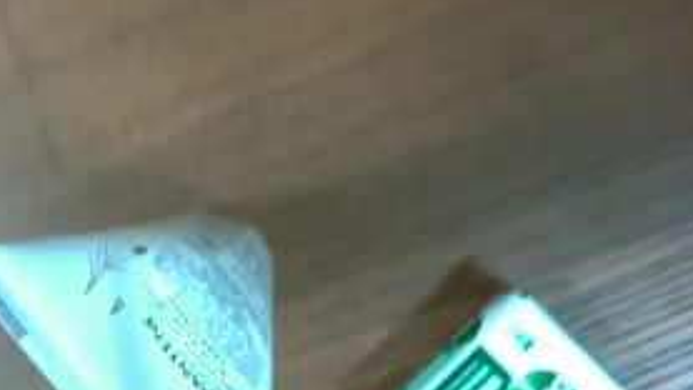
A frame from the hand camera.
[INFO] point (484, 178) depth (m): 0.335
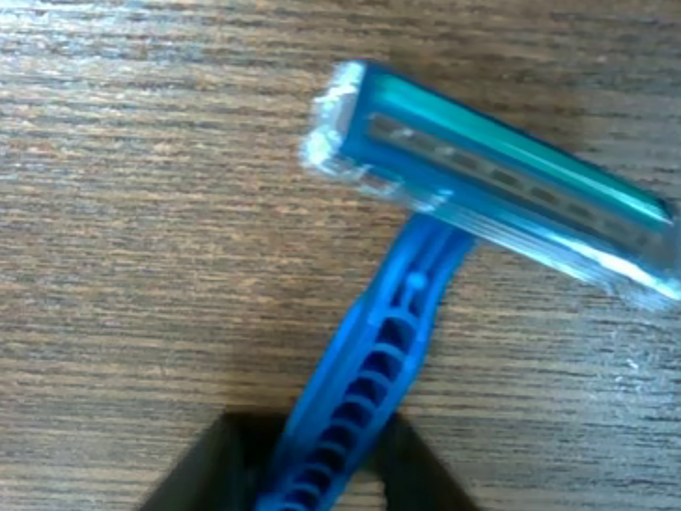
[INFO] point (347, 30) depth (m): 0.070
